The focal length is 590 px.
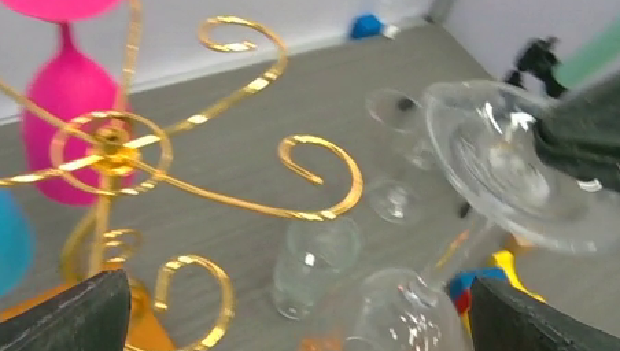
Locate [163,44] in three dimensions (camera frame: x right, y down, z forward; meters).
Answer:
(-0.190, -0.169, 0.778)

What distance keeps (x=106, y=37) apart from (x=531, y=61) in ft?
1.65

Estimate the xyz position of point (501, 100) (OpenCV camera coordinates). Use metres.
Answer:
(0.061, -0.024, 0.189)

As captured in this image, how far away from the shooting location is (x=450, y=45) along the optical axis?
1020 millimetres

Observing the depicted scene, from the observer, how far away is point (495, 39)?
3.287ft

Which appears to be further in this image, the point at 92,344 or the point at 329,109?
the point at 329,109

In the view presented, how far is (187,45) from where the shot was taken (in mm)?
804

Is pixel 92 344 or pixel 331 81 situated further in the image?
pixel 331 81

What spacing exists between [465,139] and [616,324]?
0.67m

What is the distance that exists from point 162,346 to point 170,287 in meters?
0.08

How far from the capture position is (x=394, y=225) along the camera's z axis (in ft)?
2.42

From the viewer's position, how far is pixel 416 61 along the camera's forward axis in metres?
0.97

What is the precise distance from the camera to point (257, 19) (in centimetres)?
85.0

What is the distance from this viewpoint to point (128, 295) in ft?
0.48

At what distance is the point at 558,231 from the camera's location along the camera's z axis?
0.538ft

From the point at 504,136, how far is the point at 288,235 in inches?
17.32

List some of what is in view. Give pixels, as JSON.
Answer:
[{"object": "glass", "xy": [394, 344]}, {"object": "rack", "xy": [217, 311]}]

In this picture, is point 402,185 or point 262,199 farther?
point 402,185
